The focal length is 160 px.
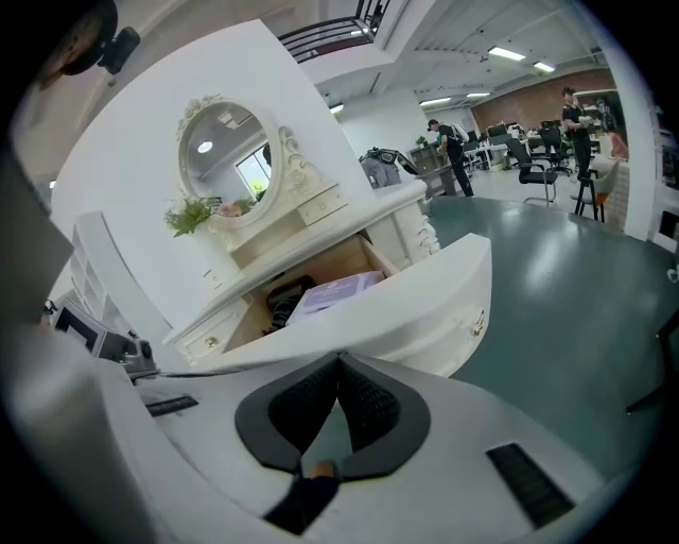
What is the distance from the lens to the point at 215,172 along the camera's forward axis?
3.71 m

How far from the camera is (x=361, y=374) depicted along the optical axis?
0.08 m

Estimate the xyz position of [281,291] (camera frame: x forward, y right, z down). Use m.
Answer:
(0.347, -0.135, 0.047)

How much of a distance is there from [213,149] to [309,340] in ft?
20.70

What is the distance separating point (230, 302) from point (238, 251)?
309mm

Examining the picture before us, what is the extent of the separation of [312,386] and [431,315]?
90 mm

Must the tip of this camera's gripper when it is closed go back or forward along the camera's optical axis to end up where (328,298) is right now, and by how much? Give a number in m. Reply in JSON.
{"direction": "forward", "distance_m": 0.117}

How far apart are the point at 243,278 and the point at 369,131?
12.661 feet

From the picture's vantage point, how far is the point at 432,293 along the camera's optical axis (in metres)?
0.11

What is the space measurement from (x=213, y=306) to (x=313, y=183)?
557mm

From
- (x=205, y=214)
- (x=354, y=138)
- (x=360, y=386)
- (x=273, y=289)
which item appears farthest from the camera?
(x=354, y=138)

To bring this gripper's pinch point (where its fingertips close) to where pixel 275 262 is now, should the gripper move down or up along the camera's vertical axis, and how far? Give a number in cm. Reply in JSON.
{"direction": "up", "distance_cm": 6.9}

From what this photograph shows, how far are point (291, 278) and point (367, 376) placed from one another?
330 millimetres

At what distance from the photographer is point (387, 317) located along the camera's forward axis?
11.0 centimetres

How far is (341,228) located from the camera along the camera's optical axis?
0.28 meters

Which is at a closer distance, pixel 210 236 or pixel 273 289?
pixel 273 289

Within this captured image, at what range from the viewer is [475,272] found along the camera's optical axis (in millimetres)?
109

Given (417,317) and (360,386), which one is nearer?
(360,386)

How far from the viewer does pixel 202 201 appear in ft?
1.43

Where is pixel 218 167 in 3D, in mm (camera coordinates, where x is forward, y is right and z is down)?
(3660, -3775, -3174)

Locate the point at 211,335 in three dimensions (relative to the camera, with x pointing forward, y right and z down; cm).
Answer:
(38.0, -38.6, 19.2)

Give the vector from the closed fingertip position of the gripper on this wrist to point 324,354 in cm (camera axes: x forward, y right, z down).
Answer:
(0.2, -0.5, 0.8)

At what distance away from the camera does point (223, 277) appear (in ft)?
1.70

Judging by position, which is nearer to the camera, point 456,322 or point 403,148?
point 456,322

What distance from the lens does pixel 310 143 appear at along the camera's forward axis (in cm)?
53.8

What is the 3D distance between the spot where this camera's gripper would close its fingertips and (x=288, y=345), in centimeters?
4.3

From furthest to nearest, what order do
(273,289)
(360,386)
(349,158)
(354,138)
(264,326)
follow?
(354,138) → (349,158) → (273,289) → (264,326) → (360,386)
